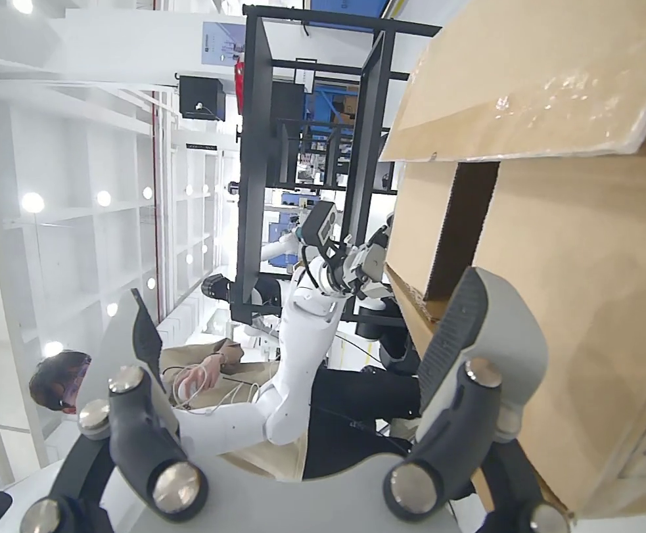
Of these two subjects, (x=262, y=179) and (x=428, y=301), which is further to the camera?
(x=262, y=179)

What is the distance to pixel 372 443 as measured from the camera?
34.89 inches

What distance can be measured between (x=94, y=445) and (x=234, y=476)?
0.038m

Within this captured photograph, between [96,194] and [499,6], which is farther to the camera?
[96,194]

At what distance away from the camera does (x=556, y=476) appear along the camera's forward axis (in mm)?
123

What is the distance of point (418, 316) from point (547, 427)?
14.0cm

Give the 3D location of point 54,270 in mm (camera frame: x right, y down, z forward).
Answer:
(-3221, 79, 3622)

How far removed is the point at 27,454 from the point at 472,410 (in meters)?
4.861

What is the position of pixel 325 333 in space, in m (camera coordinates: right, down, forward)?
(0.003, 0.138, 0.624)

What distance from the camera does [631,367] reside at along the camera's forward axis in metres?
0.102

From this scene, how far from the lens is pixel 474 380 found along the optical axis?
72 millimetres

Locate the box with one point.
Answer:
(589, 272)

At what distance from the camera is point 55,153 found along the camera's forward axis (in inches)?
135.37

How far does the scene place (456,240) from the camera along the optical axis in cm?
26.7

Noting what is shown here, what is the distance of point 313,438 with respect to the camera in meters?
0.874

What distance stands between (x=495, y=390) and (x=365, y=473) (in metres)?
0.034

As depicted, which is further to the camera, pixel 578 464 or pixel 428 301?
pixel 428 301

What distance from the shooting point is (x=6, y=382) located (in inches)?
117.87
